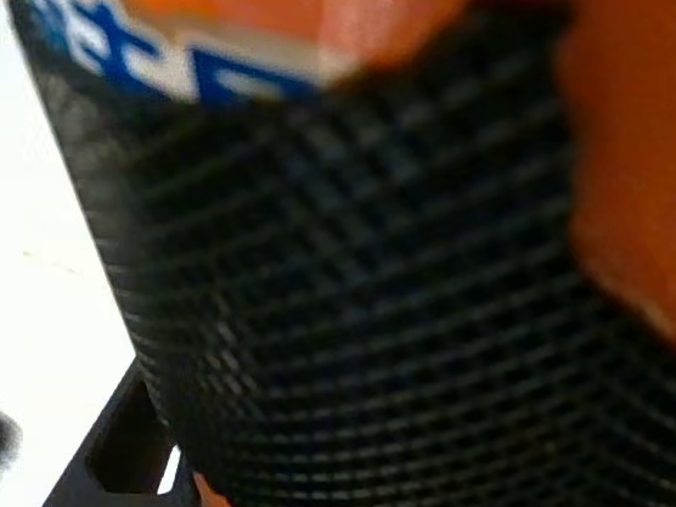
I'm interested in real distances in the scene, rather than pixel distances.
Euclidean point x=29, y=324–point x=5, y=401 = 3.0cm
lens-to-point x=29, y=324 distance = 25.6cm
point x=4, y=462–point x=62, y=379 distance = 3.1cm
point x=5, y=401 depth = 23.5cm
point x=4, y=462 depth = 21.9cm
